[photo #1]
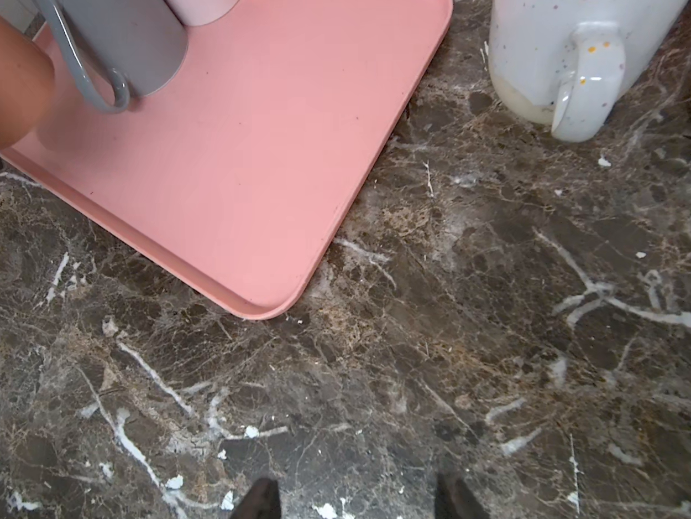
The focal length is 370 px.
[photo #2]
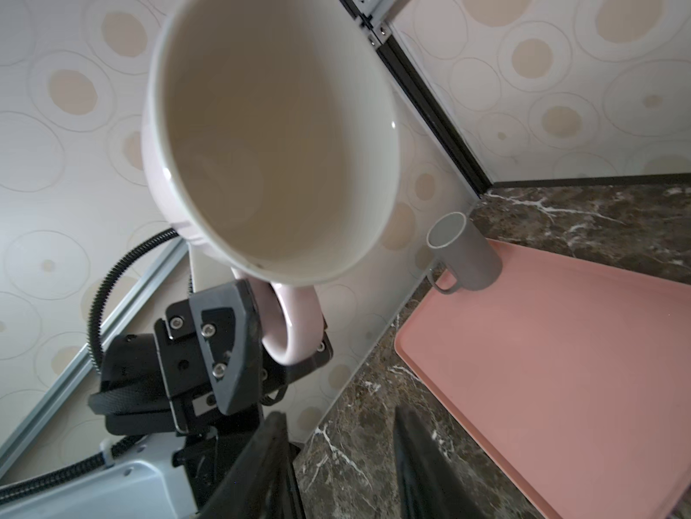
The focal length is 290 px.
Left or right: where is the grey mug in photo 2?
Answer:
right
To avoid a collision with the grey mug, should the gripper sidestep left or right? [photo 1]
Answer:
right
